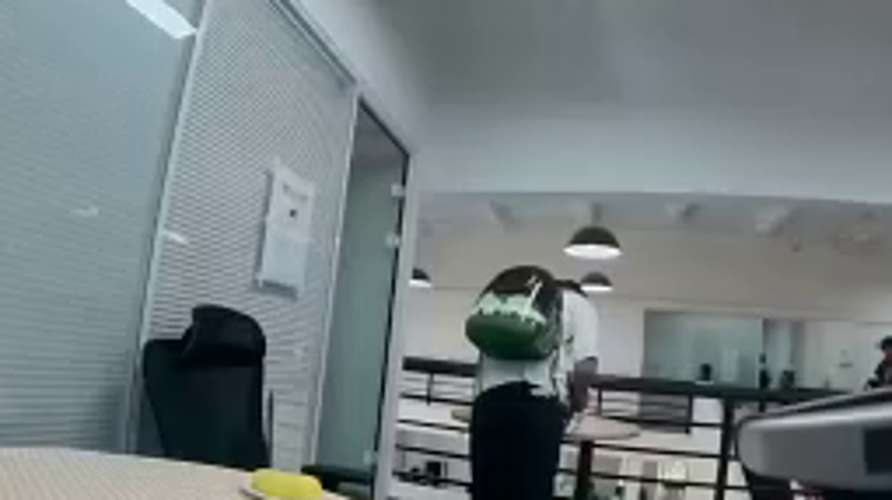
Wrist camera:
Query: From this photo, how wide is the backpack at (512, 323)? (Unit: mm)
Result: Approx. 341 millimeters
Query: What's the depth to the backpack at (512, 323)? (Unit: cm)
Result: Approx. 191.6 centimeters
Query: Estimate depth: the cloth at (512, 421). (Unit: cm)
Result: Approx. 191.2 centimeters
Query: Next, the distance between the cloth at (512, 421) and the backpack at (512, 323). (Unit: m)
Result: Approx. 0.367 meters
